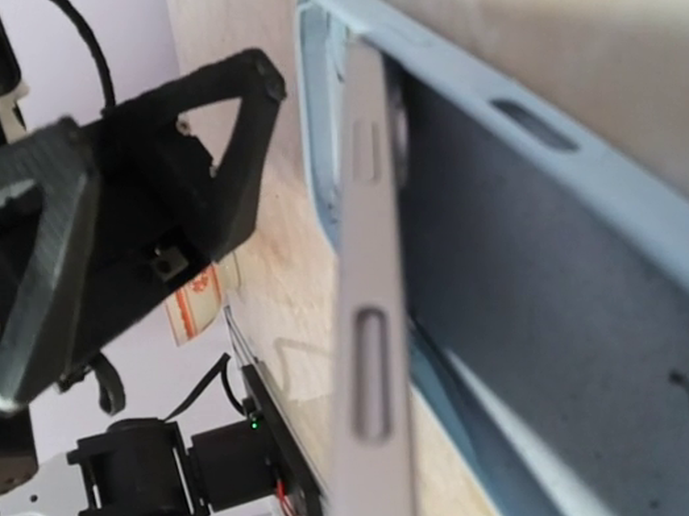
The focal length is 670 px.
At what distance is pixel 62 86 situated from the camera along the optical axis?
1.937 ft

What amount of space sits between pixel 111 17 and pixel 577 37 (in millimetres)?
589

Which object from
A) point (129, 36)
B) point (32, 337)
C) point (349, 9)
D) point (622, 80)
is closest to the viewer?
point (622, 80)

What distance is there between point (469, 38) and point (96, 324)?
142 mm

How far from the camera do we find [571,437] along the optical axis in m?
0.105

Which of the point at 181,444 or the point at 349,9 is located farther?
the point at 181,444

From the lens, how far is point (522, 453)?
0.396 ft

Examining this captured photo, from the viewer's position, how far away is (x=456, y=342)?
135 mm

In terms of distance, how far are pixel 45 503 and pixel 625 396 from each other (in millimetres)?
435

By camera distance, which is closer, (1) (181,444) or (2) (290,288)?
(2) (290,288)

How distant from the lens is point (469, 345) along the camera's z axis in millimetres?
131

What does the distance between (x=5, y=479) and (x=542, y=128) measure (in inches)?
12.48

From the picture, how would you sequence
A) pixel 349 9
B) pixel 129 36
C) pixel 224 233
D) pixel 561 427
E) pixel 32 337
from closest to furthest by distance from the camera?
pixel 561 427
pixel 349 9
pixel 32 337
pixel 224 233
pixel 129 36

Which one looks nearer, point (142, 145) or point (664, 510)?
point (664, 510)

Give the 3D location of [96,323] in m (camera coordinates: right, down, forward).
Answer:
(-0.076, 0.020, 0.199)

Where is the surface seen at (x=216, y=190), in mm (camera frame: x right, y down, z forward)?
(-42, -22, 220)

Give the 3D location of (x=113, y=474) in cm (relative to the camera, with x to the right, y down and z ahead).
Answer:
(-16.0, 15.0, 44.2)

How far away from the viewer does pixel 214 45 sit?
373 millimetres

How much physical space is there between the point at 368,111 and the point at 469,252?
3.5 centimetres

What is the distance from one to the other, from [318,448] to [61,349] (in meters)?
0.233

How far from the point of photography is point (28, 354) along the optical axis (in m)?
0.159

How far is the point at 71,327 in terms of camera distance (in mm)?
166

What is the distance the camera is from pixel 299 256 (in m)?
0.290
